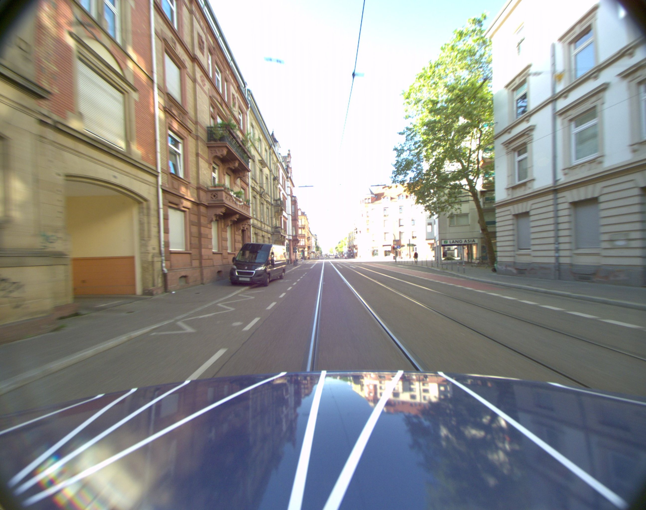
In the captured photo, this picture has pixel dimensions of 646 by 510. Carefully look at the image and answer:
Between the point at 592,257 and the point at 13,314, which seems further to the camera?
the point at 592,257

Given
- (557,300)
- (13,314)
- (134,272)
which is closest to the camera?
(13,314)

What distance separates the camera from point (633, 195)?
26.2 ft

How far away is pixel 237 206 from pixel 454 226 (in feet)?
83.7

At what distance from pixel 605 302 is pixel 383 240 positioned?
56363 millimetres

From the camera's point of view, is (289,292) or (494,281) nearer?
(289,292)

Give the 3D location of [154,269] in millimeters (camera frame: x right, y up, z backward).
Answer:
(-6909, -473, -9259)

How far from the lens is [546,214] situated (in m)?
11.1

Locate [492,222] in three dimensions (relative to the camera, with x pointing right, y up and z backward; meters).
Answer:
(18.81, 3.94, -25.39)

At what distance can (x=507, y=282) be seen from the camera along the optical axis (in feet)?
38.0

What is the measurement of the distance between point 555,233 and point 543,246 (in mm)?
811

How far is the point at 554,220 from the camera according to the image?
35.1 ft

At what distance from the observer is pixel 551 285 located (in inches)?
391

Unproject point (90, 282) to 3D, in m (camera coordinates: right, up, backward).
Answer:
(-9.46, -1.00, -9.18)

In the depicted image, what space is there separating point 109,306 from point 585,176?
19.0 metres

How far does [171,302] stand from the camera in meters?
8.83

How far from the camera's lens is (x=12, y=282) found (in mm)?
4292

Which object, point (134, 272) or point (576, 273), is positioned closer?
point (134, 272)

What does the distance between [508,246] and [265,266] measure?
14.2 m

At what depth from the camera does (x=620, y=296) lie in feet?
24.5

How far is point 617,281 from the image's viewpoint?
334 inches

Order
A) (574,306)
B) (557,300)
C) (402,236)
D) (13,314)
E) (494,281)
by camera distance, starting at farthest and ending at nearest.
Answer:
(402,236) > (494,281) > (557,300) > (574,306) > (13,314)

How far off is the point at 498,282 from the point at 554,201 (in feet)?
14.7
